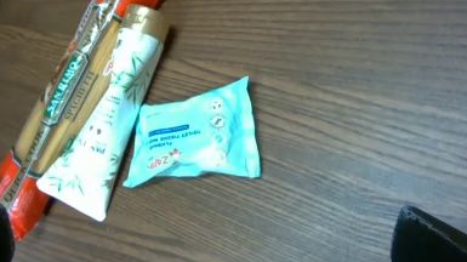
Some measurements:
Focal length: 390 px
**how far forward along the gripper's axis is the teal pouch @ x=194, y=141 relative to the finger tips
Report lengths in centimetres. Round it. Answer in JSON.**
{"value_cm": 22}

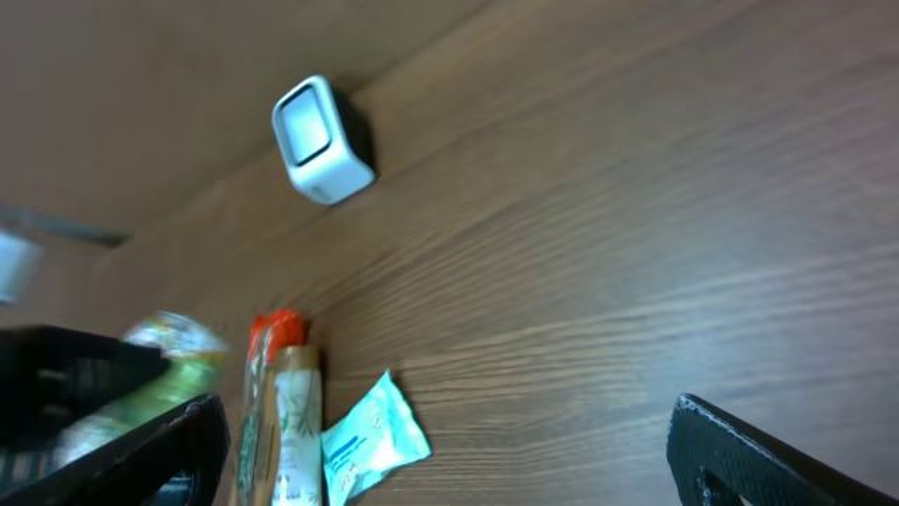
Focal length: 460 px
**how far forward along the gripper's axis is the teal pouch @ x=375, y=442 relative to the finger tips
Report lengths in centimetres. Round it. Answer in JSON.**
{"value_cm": 23}

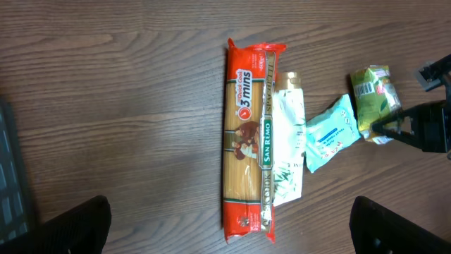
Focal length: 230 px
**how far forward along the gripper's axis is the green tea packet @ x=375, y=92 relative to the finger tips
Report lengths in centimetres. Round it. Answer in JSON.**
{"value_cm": 30}

